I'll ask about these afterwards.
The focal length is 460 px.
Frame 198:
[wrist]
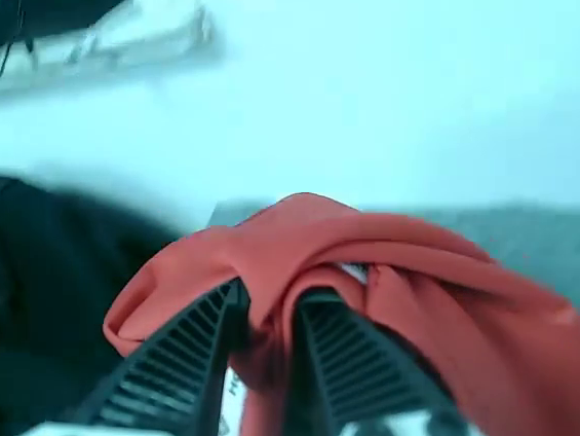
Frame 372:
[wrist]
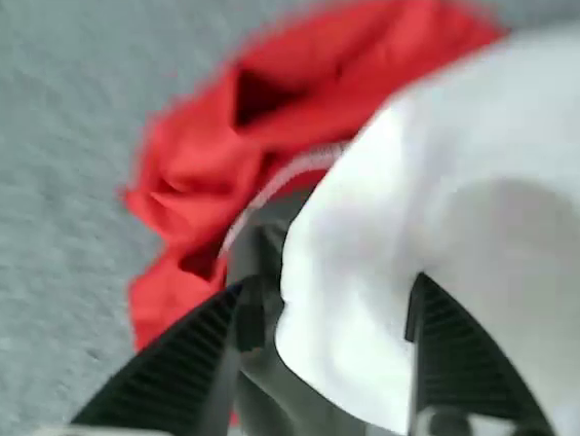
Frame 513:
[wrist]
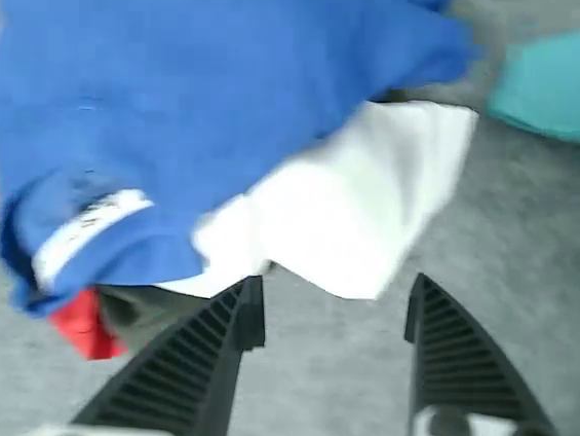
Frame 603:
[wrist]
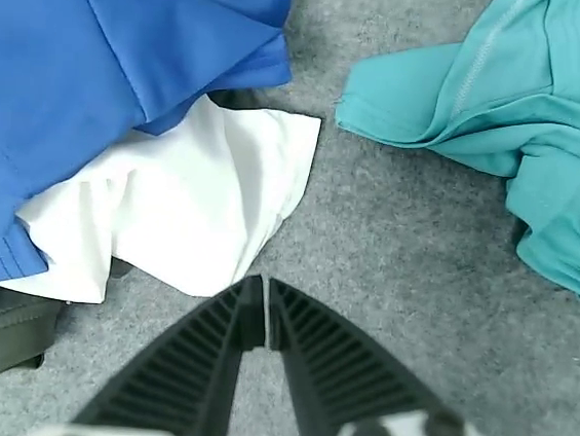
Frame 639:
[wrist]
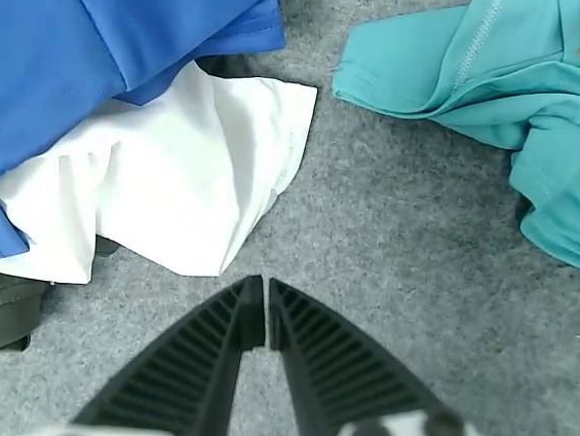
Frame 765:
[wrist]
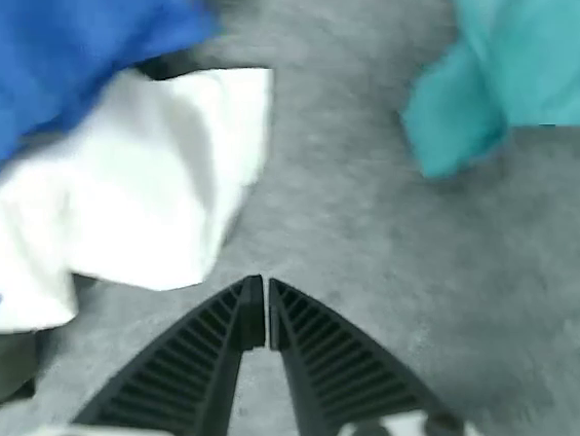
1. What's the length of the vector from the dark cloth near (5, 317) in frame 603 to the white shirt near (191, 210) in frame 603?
10.4 centimetres
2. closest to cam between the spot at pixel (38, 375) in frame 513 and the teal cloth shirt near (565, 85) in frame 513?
the teal cloth shirt near (565, 85) in frame 513
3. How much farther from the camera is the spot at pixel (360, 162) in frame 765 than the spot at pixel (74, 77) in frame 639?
10.4 centimetres
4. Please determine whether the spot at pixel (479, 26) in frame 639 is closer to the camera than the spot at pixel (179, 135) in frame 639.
no
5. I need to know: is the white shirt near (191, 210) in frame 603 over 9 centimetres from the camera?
yes
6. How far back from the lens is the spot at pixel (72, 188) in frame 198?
78.7 centimetres
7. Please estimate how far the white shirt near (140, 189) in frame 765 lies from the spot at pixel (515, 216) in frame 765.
19.8 centimetres
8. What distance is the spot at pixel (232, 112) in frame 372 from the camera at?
18.6 centimetres
